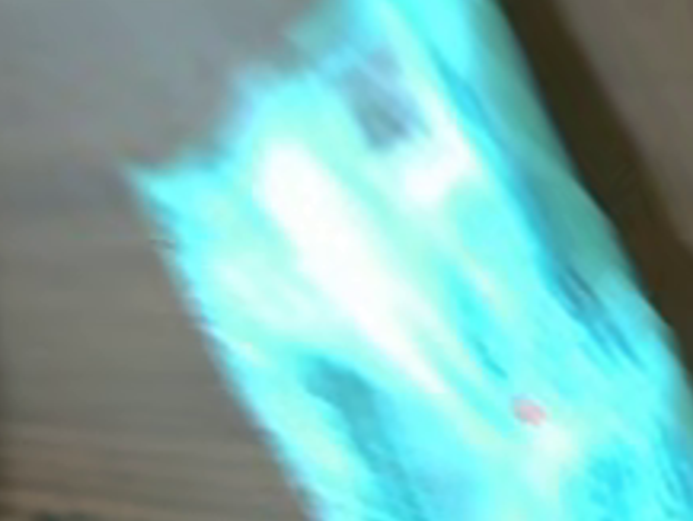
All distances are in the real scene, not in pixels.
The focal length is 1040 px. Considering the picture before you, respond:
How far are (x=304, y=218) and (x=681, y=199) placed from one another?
64 mm

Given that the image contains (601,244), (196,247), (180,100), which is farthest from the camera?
(180,100)

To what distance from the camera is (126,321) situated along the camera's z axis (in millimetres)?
231

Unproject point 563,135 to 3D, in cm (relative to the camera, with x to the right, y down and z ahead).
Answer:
(3.9, -2.2, 18.1)

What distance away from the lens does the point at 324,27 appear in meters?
0.198

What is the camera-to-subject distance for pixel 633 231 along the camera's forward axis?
178mm

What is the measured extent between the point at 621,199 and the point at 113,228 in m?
0.110

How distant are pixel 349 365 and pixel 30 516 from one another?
0.112 meters

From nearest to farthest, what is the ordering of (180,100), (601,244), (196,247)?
(601,244) → (196,247) → (180,100)

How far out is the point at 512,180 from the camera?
0.528 feet

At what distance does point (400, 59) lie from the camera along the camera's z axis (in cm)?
16.5

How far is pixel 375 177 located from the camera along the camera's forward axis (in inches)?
6.64

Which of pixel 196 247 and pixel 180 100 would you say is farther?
pixel 180 100

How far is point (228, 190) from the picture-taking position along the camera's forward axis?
0.601 feet

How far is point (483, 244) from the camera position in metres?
0.162

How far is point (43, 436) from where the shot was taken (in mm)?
248

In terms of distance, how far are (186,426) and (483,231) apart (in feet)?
0.313

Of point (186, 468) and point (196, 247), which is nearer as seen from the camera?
point (196, 247)

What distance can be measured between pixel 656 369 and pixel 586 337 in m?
0.012

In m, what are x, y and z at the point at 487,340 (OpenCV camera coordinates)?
(0.023, 0.013, 0.165)

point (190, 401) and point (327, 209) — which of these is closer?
point (327, 209)

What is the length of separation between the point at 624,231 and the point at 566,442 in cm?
4.0

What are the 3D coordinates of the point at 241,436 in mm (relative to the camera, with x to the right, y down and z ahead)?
(-21, 36, 223)
